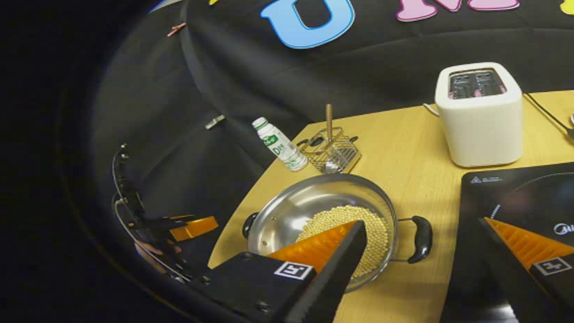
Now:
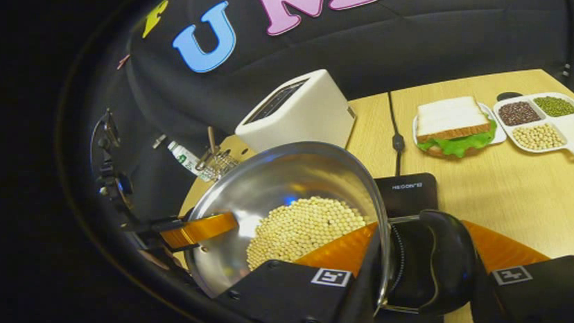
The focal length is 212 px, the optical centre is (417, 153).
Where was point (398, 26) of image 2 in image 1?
[526, 42]
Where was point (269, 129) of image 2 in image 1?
[507, 106]
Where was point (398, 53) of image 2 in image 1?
[522, 65]
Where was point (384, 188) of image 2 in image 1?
out of view
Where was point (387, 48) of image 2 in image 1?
[514, 59]
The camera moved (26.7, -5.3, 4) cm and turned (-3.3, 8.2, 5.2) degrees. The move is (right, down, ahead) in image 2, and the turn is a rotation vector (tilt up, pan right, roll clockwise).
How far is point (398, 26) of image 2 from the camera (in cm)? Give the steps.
In image 1: (526, 42)
Lens distortion: too large to triangulate
Depth: about 44.0 cm
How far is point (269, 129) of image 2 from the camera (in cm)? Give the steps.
In image 1: (507, 106)
Lens distortion: too large to triangulate
Depth: about 22.3 cm
